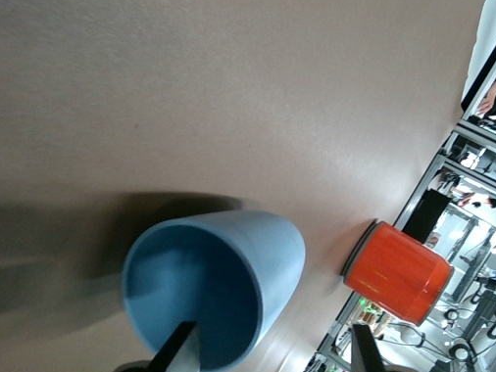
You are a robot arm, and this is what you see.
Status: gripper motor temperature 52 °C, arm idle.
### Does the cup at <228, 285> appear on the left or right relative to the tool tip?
left

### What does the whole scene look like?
A blue cup and an orange-red cup sit on a plain beige-brown surface, seen at a tilted angle. Dark gripper fingertips poke in along the bottom edge. Beyond the table edge on the right is a cluttered background with metal framing and cables.

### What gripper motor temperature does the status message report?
52 °C

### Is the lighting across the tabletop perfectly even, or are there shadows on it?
The lighting is uneven, with a dark shadow falling across the left side of the tabletop.

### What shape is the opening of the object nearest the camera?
Its opening is round.

